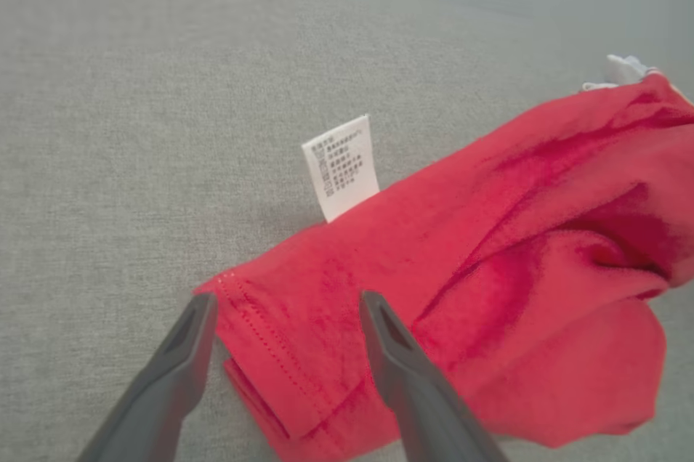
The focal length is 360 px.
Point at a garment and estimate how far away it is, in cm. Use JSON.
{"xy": [483, 248], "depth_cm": 15.0}
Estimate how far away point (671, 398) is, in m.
0.18
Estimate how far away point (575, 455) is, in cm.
15.6
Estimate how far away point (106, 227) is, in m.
0.15
